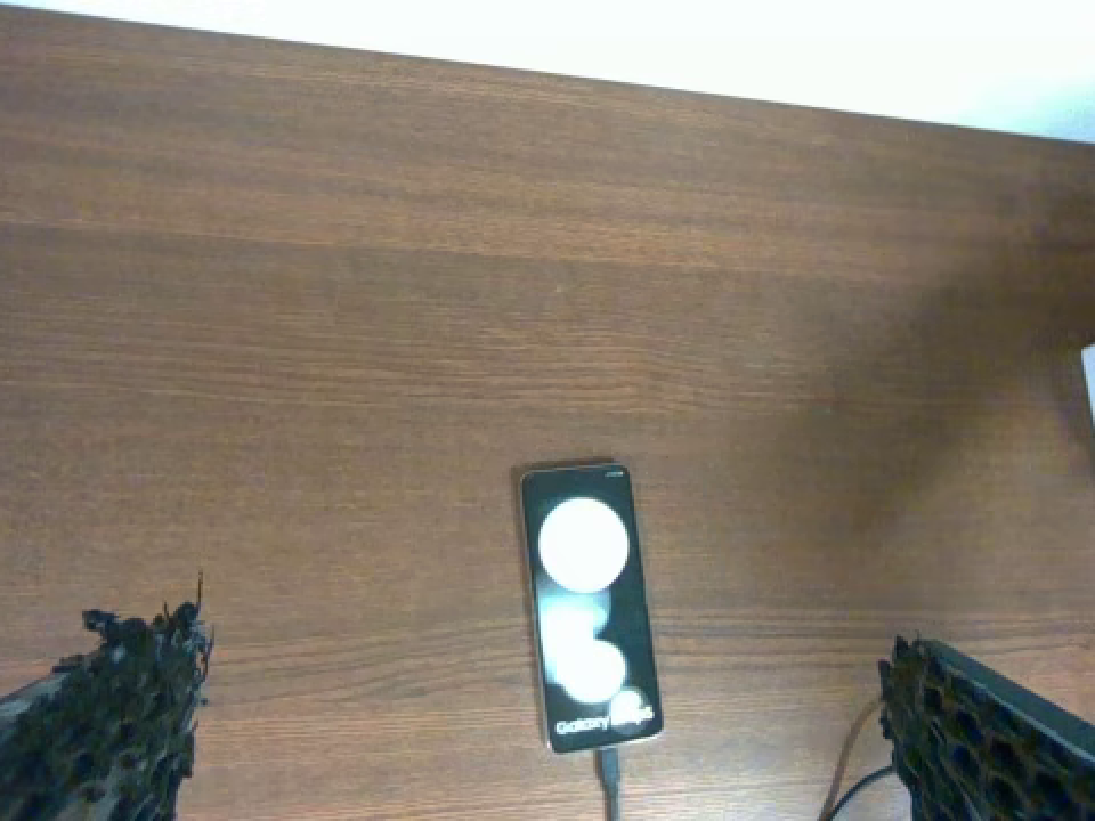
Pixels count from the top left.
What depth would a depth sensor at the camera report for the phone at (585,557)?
about 45.6 centimetres
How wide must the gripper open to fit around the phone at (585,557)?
about 6.9 centimetres
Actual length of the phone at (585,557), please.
about 16.5 centimetres
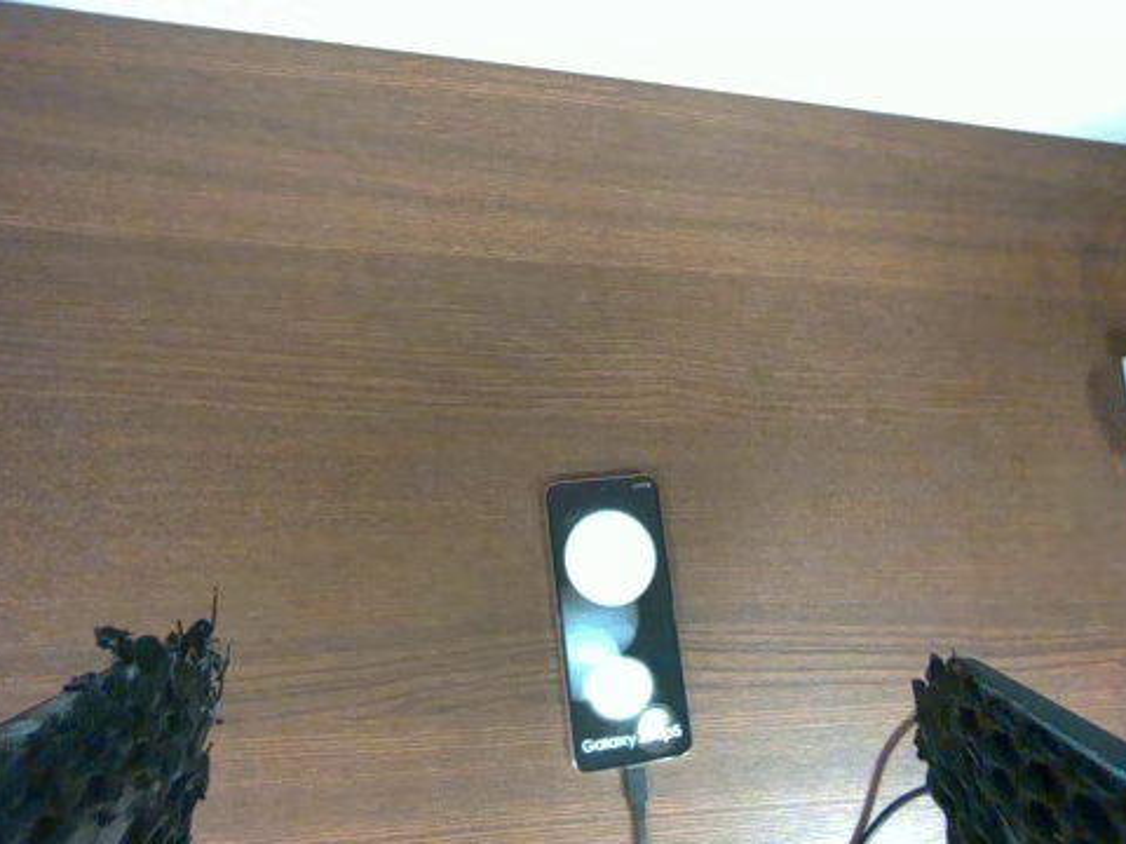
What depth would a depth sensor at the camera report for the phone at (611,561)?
about 45.7 centimetres
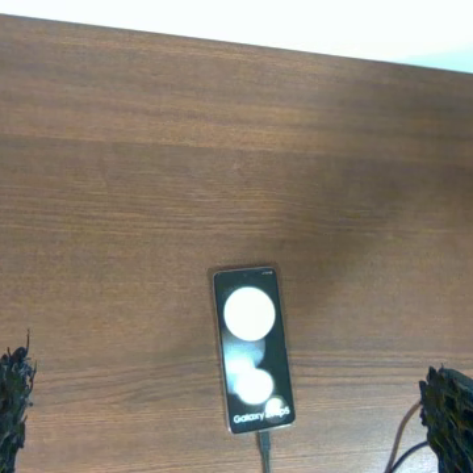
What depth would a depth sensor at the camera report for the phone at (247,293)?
about 46.3 centimetres
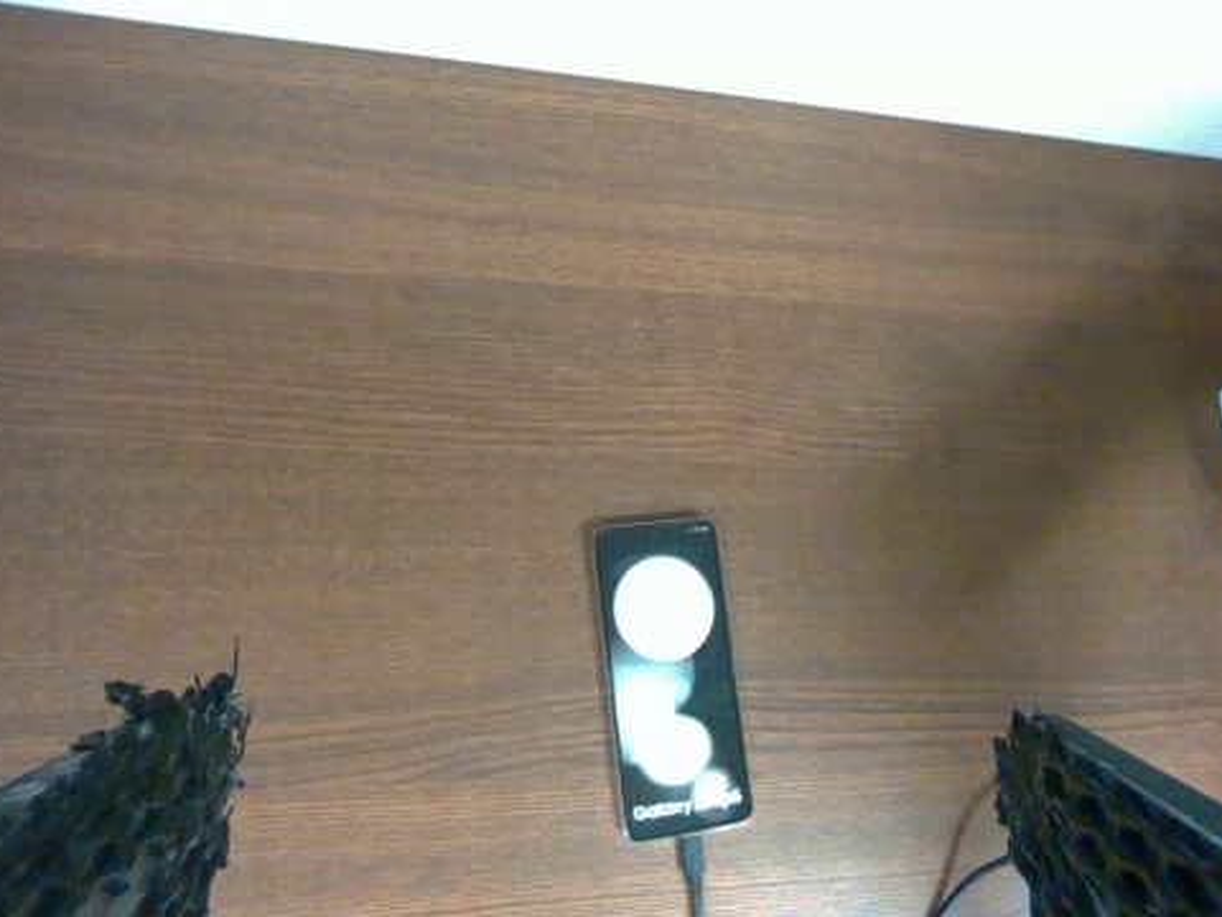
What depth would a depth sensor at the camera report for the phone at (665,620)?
about 45.6 centimetres
